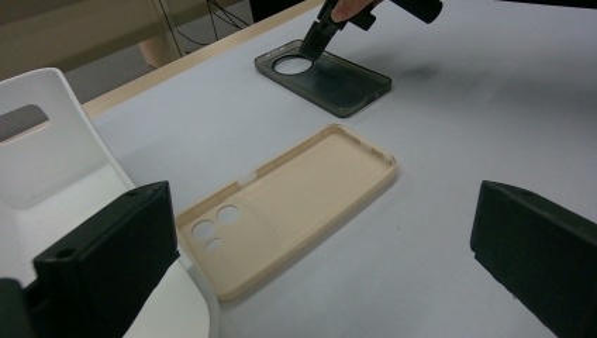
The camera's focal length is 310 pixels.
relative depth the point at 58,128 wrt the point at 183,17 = -1.34 m
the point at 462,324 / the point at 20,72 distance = 1.74 m
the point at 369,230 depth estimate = 0.21 m
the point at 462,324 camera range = 0.17 m
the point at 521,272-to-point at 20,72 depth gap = 1.20 m
